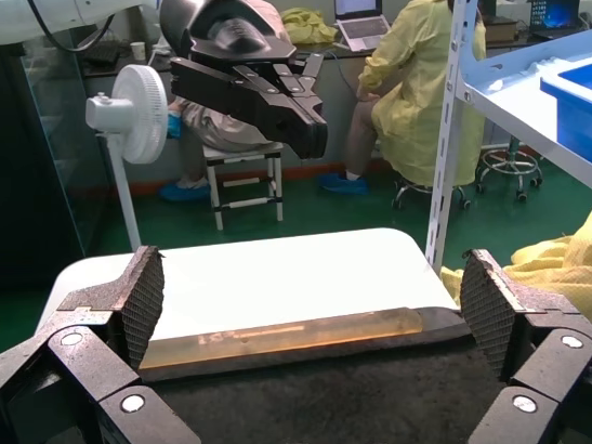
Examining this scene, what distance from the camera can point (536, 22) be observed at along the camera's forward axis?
2.769 meters

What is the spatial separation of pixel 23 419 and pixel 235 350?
0.482 metres

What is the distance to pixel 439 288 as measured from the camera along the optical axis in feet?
2.283

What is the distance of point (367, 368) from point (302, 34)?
8.135 feet

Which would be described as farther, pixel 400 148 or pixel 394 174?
pixel 394 174

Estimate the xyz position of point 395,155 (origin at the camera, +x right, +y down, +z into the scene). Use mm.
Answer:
(471, -315, 2258)

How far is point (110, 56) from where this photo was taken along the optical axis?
2.393m

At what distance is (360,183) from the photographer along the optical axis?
264.5 centimetres

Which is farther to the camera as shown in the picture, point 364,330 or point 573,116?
point 364,330

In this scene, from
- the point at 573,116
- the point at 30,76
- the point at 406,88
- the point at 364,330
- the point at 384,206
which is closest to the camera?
the point at 573,116

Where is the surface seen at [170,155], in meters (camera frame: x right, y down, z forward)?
(-0.703, -0.371, 2.636)

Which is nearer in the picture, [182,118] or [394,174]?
[182,118]

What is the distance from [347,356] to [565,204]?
8.105 feet

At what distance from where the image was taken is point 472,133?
2023 millimetres

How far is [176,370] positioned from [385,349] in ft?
0.801

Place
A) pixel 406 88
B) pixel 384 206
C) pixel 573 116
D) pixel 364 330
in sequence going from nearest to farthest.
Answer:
pixel 573 116 < pixel 364 330 < pixel 406 88 < pixel 384 206

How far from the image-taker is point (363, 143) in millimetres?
2511

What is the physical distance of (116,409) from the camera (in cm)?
8.0

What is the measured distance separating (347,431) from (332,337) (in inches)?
5.03

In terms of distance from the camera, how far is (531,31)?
8.731 feet

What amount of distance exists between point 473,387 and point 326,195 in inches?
85.12

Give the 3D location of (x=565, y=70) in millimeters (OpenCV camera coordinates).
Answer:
(239, -134, 424)

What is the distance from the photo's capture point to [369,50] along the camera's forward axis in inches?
96.14
